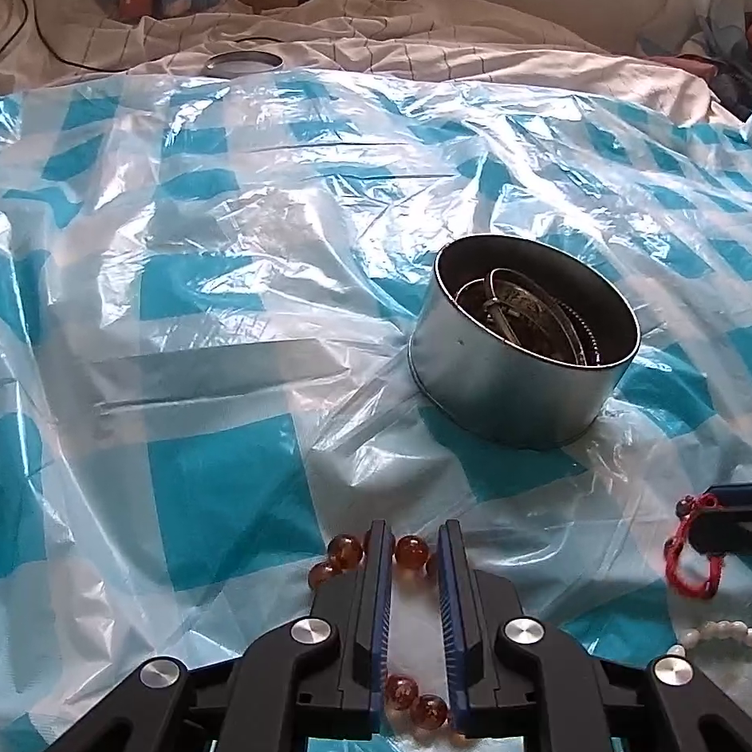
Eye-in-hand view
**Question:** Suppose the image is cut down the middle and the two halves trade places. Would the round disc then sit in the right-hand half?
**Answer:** yes

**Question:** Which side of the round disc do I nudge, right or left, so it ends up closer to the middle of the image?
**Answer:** left

